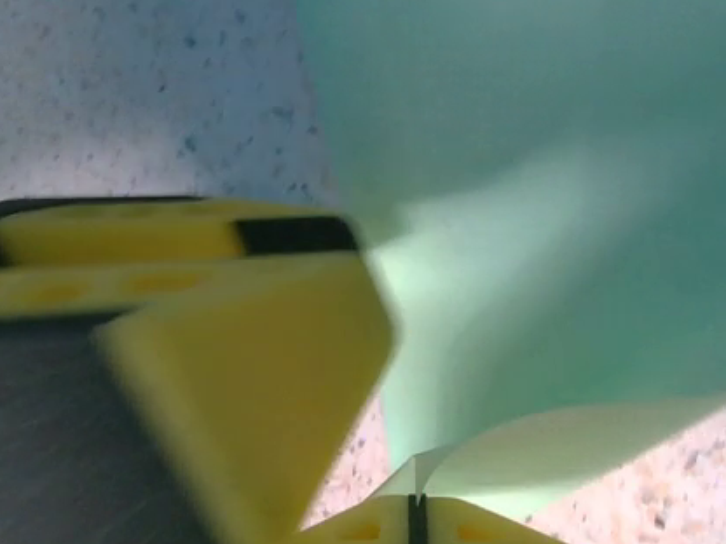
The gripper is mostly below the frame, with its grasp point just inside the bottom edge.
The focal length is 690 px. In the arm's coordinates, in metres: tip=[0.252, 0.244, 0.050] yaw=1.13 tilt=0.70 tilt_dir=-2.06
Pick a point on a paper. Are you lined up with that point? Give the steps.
Paper: at (601, 82)
Where the gripper would land, going straight down: (573, 395)
Offset right in the picture ≈ -0.001 m
Offset up in the picture ≈ 0.055 m
Picture right, in the arm's axes = (cos(yaw), sin(yaw)) = (cos(1.13), sin(1.13)) = (0.427, 0.904)
Picture up, in the arm's axes = (-sin(yaw), cos(yaw)) = (-0.904, 0.427)
Move = offset right · picture right + offset up · picture up = -0.001 · (0.427, 0.904) + 0.055 · (-0.904, 0.427) = (-0.050, 0.023) m
New position = tip + move = (0.252, 0.244) + (-0.050, 0.023) = (0.202, 0.267) m
Length of the move = √((-0.050)² + 0.023²) = 0.055 m
Lined up (within 0.02 m)? 0.055 ≥ 0.02, so no
